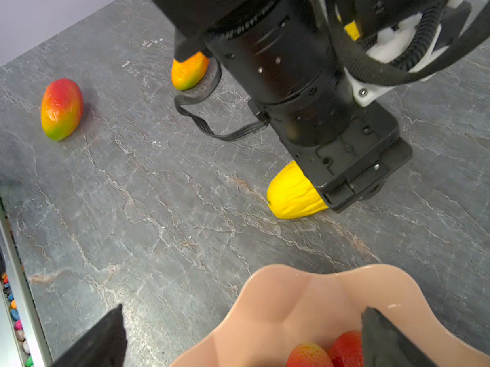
> If a person has spotted the mango-like fruit seen at (61, 103), is looking rightward in the picture the right advice for finding the yellow fruit seen at (296, 201)?
yes
> Suppose the yellow fruit seen at (296, 201) stays put and the mango-like fruit seen at (61, 103) gets nudged toward it. Seen from the camera, does the mango-like fruit seen at (61, 103) slide right or left?
right
